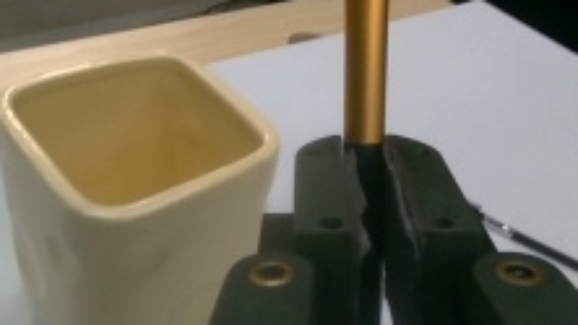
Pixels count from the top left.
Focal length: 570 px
If I'm looking through this camera, how far away is the makeup brush at pixel <365, 32>? In centimeters, please. Roughly is fine. approx. 8 centimeters
please estimate depth for the surface at <467, 240>
In centimeters, please. Roughly is fine. approx. 8 centimeters
What is the distance between the camera and the surface at <425, 92>? In centimeters, please. Roughly is fine. approx. 47 centimeters
